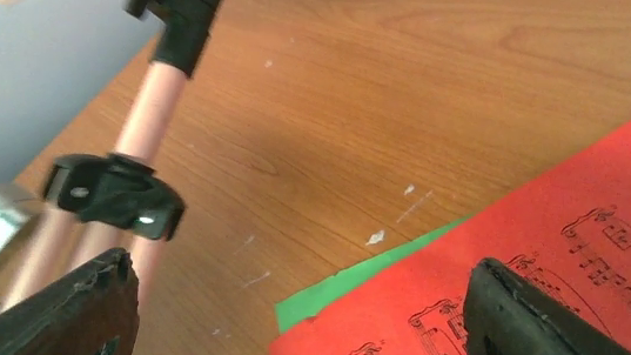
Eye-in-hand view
Centering the tool tip on the red paper sheet-music page at x=585, y=232 calls for a sideways translation of 146mm to the right.
The green page at x=303, y=305 is located 200mm from the end effector's fingertips.
Ignoring sideways offset, the red paper sheet-music page at x=585, y=232 is ahead of the fingertips along the approach axis by 112mm.
